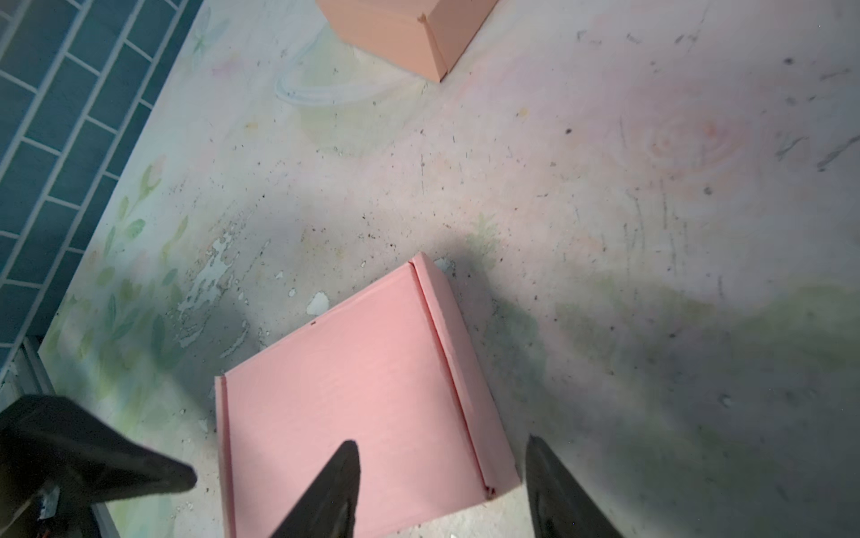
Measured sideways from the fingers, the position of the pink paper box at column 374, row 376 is 1 inch left.
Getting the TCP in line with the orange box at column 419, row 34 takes 0 inches left and 5 inches up.
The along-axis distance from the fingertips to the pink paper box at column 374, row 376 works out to 2 inches.
